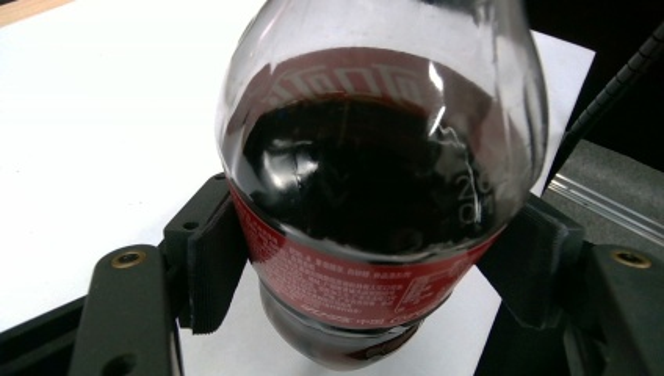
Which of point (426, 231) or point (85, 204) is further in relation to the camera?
point (85, 204)

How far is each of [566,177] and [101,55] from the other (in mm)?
1120

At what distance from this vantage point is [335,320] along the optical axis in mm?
78

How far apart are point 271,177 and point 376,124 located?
0.022 meters

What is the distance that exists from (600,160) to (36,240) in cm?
130.9

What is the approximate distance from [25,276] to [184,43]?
9.61 inches

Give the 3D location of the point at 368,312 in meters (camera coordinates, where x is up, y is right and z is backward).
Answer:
(-0.027, 0.008, -0.073)

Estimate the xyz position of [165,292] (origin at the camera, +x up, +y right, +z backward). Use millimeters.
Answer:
(-19, -31, -62)

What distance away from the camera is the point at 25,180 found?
0.224 metres

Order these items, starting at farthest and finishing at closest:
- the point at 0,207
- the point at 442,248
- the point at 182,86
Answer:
1. the point at 182,86
2. the point at 0,207
3. the point at 442,248

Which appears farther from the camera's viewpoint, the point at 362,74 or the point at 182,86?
the point at 182,86

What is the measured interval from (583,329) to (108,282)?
9.4cm

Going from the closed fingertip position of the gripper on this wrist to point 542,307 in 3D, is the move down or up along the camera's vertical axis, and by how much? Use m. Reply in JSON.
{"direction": "down", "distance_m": 0.026}

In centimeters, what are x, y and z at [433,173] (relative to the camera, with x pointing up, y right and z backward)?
(0.3, 1.9, -6.3)

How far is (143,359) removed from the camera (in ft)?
0.160

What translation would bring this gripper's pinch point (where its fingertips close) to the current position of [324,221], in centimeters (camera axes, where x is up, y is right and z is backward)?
(-0.4, -1.1, 5.0)

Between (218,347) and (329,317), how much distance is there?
122mm

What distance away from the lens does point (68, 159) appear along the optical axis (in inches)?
9.36

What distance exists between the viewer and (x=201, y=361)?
168 millimetres

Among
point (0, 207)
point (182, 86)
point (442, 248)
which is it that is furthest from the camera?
point (182, 86)

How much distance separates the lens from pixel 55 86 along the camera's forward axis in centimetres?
28.3

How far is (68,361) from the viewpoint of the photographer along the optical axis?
0.062 m

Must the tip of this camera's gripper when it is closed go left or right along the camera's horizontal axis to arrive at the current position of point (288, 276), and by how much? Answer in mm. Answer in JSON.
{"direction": "left", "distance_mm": 19}

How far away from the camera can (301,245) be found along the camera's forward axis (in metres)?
0.061

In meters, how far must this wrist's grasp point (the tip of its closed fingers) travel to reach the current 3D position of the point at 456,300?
0.119

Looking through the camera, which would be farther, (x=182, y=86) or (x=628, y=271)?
(x=182, y=86)

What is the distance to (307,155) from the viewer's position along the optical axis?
0.063 meters
